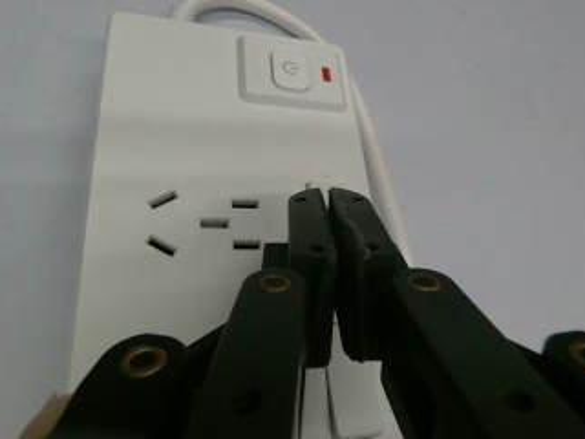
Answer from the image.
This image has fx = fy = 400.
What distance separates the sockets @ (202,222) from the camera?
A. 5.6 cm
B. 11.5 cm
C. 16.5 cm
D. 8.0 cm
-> B.
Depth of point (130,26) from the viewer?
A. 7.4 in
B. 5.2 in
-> B.
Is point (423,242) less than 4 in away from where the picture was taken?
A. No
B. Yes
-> A.
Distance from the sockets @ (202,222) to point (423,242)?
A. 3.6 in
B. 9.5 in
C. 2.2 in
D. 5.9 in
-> A.
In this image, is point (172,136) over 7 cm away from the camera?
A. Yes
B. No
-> A.
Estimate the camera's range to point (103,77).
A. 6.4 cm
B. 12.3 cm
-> B.
